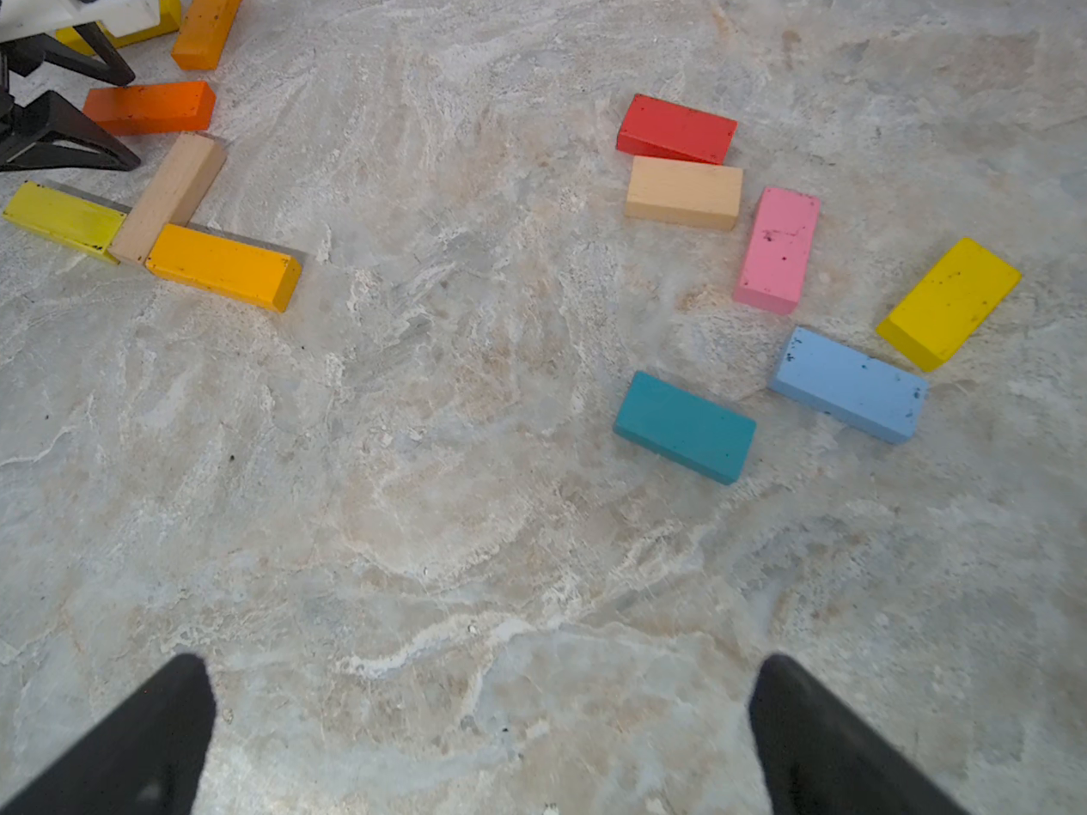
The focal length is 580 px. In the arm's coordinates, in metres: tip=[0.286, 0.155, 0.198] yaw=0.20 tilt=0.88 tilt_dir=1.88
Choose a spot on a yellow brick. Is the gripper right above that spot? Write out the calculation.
Yellow brick: at (967, 284)
Where the gripper would land: (538, 648)
Offset right in the image: about 0.213 m
Offset up in the image: about 0.154 m
Image right, in the arm's axes = (cos(yaw), sin(yaw)) = (cos(0.20), sin(0.20)) = (0.980, 0.199)
Image up, in the arm's axes = (-sin(yaw), cos(yaw)) = (-0.199, 0.980)
Move = offset right * image right + offset up * image up = 0.213 * (0.980, 0.199) + 0.154 * (-0.199, 0.980) = (0.178, 0.193) m
Target = tip + move = (0.286, 0.155) + (0.178, 0.193) = (0.464, 0.348) m
Distance to move = sqrt(0.178^2 + 0.193^2) = 0.263 m
Lined up (within 0.02 m)? 0.263 >= 0.02, so no
